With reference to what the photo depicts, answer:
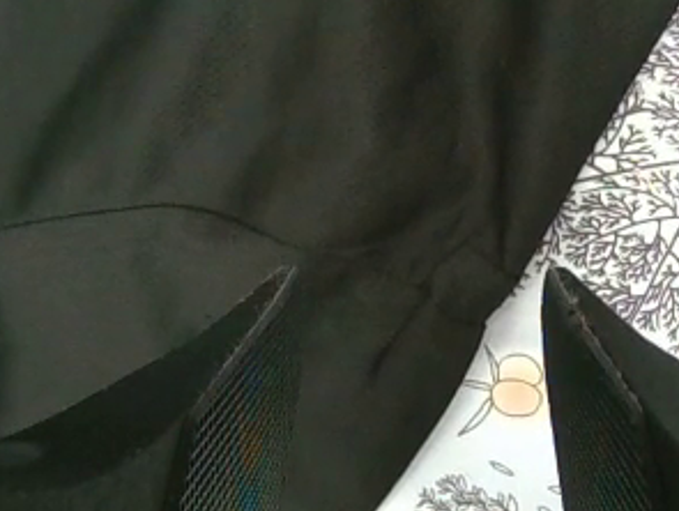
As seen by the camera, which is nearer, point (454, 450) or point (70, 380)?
point (454, 450)

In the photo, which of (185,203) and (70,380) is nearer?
(185,203)

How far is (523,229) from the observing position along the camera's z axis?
185 millimetres

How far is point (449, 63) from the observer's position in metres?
0.179

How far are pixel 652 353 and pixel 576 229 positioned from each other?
82 mm

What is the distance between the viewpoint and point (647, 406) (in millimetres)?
88

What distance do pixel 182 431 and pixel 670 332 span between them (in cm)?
12.9

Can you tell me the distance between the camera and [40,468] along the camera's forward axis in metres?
0.075

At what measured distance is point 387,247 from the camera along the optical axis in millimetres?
196

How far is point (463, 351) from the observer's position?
19.8cm

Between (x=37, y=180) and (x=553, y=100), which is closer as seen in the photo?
(x=553, y=100)

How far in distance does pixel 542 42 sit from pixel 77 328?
0.421 ft

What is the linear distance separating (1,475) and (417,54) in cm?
13.0

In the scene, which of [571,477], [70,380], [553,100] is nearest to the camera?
[571,477]

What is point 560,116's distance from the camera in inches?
6.95

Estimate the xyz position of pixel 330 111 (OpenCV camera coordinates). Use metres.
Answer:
(-0.002, -0.030, 0.190)

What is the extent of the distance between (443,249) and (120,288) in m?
0.078

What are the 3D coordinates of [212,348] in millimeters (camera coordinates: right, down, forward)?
(-15, 11, 111)

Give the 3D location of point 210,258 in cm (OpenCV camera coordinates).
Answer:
(-2.9, 0.0, 20.8)

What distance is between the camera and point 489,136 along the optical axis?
0.182m

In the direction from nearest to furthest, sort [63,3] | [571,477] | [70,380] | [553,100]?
[571,477], [553,100], [63,3], [70,380]

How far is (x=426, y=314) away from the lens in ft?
0.649
